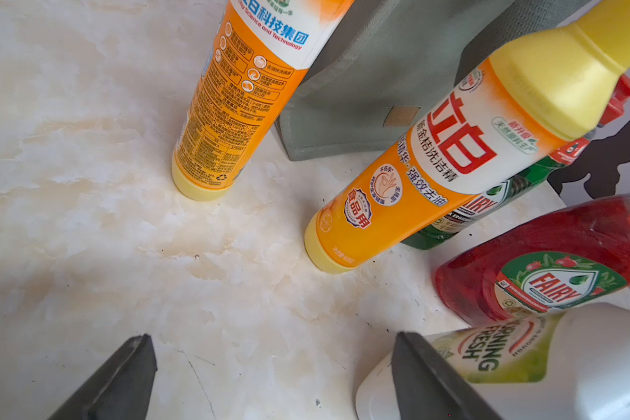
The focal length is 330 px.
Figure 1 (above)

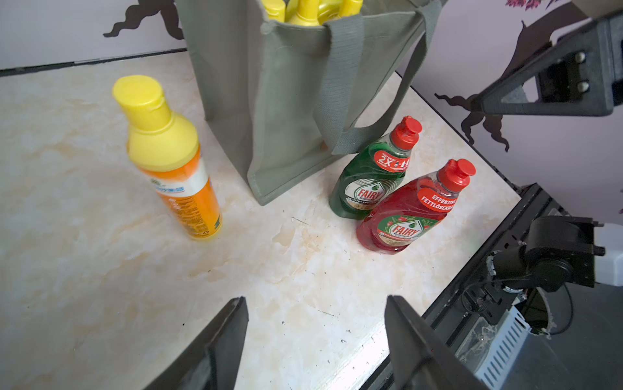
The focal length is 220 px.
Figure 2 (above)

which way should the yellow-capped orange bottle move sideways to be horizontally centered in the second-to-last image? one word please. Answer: left
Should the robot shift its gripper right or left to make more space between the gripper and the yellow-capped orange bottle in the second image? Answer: right
